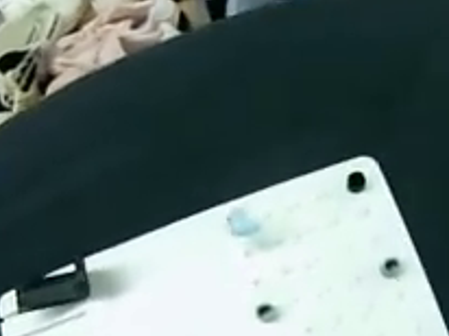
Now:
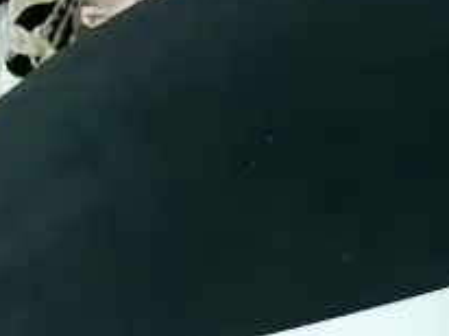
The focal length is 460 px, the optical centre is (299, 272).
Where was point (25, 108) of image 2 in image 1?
[54, 112]
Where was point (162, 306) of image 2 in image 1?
[159, 206]
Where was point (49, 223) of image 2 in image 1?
[80, 175]
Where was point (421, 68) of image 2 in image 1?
[291, 88]
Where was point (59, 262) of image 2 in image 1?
[89, 194]
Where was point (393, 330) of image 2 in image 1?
[279, 195]
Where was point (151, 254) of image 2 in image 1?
[152, 181]
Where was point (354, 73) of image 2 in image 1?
[258, 92]
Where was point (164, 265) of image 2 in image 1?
[160, 186]
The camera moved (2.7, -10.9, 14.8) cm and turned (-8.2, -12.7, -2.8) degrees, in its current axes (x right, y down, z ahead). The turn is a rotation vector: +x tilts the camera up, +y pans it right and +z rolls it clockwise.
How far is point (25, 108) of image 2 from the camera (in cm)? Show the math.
In image 1: (54, 112)
Lens distortion: too large to triangulate
Depth by eye ≈ 21.8 cm
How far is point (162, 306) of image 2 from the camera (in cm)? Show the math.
In image 1: (159, 206)
Lens distortion: too large to triangulate
Depth by eye ≈ 17.1 cm
